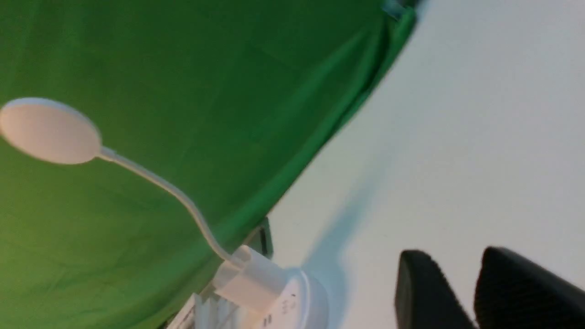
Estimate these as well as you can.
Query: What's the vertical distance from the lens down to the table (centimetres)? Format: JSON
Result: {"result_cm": 25.9}
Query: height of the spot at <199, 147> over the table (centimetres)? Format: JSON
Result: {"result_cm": 15.7}
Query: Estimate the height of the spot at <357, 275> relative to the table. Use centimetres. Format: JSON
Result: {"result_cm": 0.0}
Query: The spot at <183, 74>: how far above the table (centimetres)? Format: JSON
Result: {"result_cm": 23.6}
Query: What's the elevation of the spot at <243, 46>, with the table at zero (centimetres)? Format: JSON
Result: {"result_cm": 18.9}
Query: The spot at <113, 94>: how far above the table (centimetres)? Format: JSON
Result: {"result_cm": 30.3}
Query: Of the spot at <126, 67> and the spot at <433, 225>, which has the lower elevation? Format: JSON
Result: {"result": "spot at <433, 225>"}
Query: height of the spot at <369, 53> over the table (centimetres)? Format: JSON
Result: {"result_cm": 3.3}
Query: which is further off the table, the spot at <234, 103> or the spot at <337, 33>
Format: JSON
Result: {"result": "spot at <234, 103>"}
